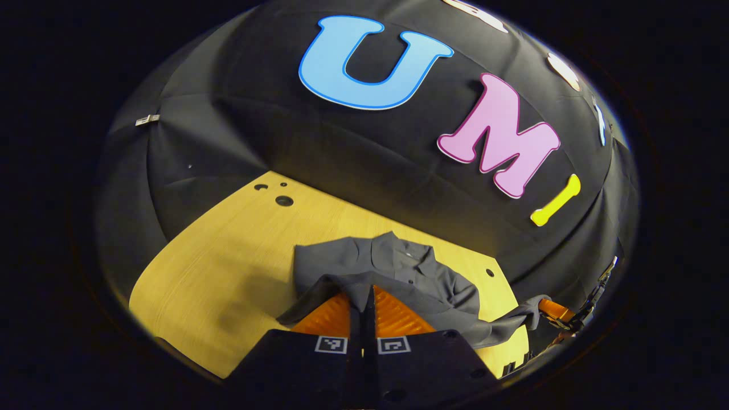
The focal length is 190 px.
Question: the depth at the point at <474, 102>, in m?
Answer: Roughly 0.298m

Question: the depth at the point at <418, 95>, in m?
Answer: Roughly 0.320m

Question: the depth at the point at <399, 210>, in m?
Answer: Roughly 0.585m

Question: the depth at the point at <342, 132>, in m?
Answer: Roughly 0.416m

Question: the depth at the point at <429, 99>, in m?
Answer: Roughly 0.322m

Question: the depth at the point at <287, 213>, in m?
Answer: Roughly 0.471m

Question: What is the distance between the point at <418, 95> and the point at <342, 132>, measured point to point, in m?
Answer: Roughly 0.213m

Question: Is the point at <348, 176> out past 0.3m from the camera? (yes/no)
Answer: Yes

